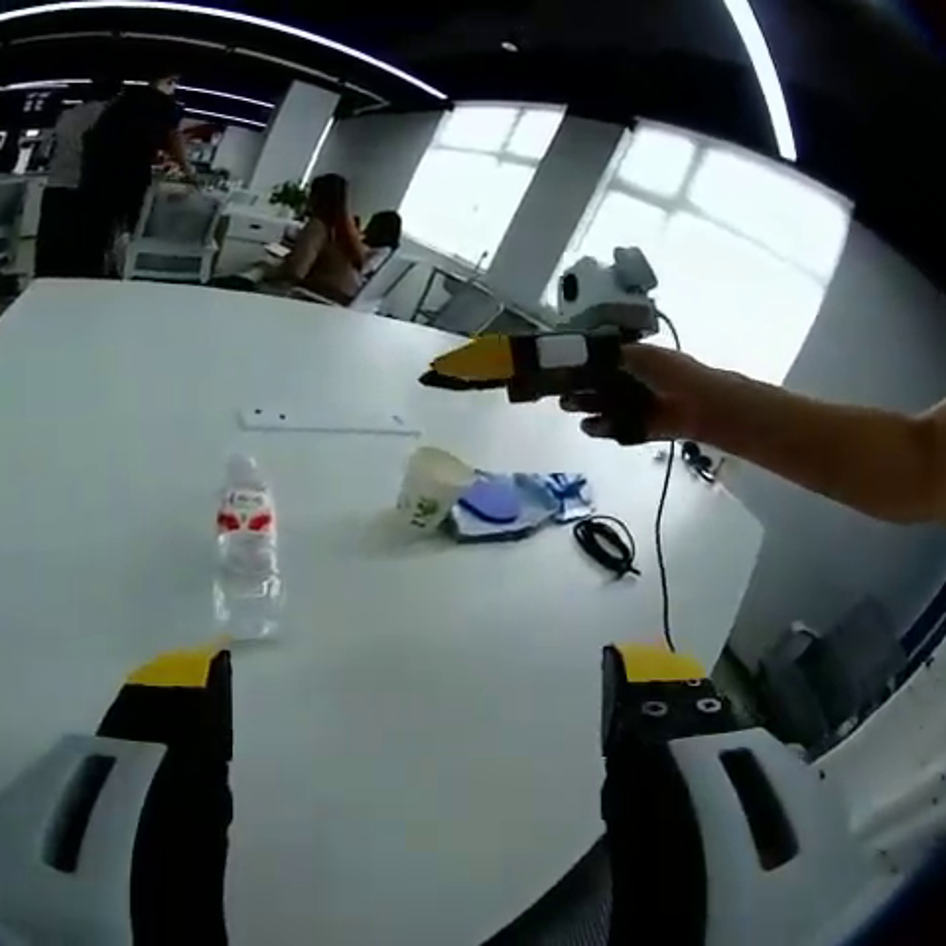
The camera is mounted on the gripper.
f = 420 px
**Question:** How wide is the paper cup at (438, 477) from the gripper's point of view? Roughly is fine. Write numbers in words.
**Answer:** fifty-eight millimetres

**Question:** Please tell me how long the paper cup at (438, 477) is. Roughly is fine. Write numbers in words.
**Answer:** eighty-nine millimetres

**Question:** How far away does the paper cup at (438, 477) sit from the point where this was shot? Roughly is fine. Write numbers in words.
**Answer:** four hundred twenty-six millimetres

